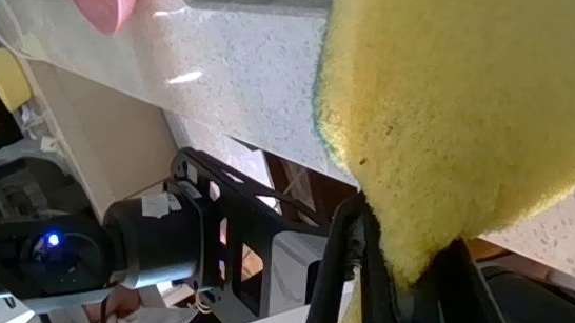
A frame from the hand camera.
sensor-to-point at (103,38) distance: 72.5 cm
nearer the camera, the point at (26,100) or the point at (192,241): the point at (192,241)
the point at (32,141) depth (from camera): 152.0 cm
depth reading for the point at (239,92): 47.6 cm
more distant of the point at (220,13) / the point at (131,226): the point at (131,226)
